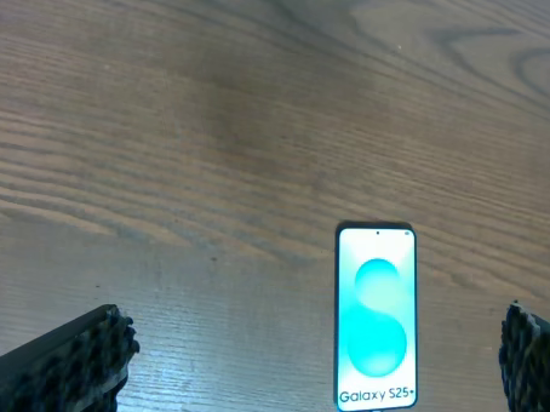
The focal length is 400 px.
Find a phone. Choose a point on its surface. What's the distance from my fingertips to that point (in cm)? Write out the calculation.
Where the fingertips would meet: pixel (316, 333), depth ≈ 9.5 cm
Phone: pixel (374, 328), depth ≈ 34.5 cm
Forward = object depth - fingertip depth = 34.5 - 9.5 = 25.0 cm
Right of the fingertips ≈ 4.8 cm
Down from the fingertips ≈ 8.4 cm
Distance = √(forward² + right² + down²) = √(25.0² + 4.8² + 8.4²) = 26.8 cm
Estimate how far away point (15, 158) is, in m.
0.300
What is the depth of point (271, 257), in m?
0.339
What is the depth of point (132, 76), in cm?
32.9
